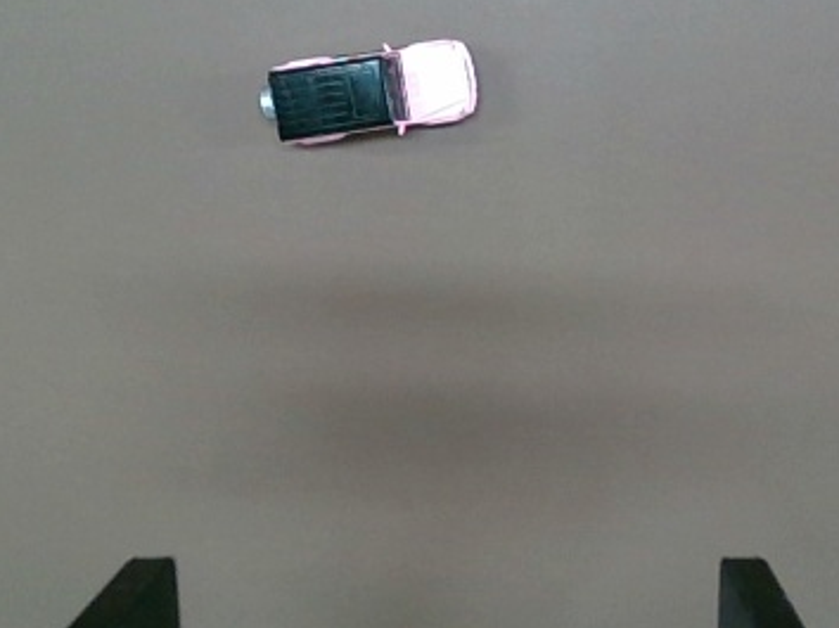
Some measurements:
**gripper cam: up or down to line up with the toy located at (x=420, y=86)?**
up

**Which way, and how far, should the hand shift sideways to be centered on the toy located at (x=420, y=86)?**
left: 1.8 in

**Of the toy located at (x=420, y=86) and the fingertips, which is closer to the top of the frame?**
the toy located at (x=420, y=86)

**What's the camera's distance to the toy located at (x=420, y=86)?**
about 22.5 in

